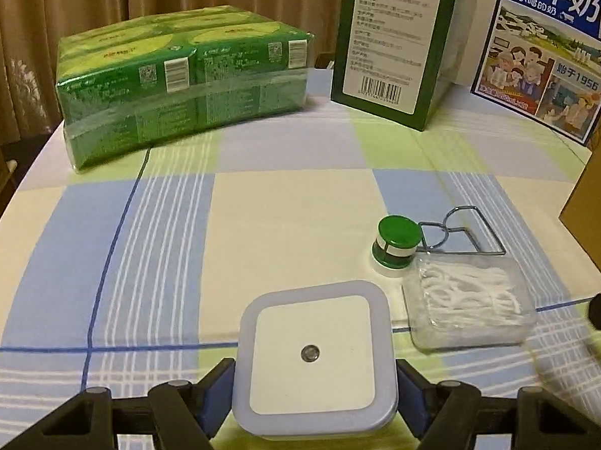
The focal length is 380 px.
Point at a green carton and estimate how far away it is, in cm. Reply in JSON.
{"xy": [391, 40], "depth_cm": 35.1}
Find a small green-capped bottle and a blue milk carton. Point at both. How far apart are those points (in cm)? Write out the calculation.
Small green-capped bottle: at (396, 246), depth ≈ 23.9 cm
Blue milk carton: at (557, 40), depth ≈ 40.3 cm
Gap across the image ≈ 46.9 cm
Depth gap = 40.3 - 23.9 = 16.4 cm
Straight-line distance = √(gap across the image² + depth gap²) = √(46.9² + 16.4²) = 49.7 cm
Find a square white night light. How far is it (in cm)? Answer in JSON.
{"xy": [314, 360], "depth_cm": 13.6}
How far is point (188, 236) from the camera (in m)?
0.263
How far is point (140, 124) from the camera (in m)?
0.307
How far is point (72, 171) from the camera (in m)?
0.302
